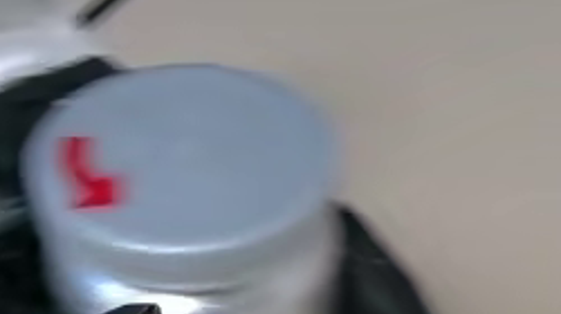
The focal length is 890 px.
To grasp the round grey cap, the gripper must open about 0.053 metres.
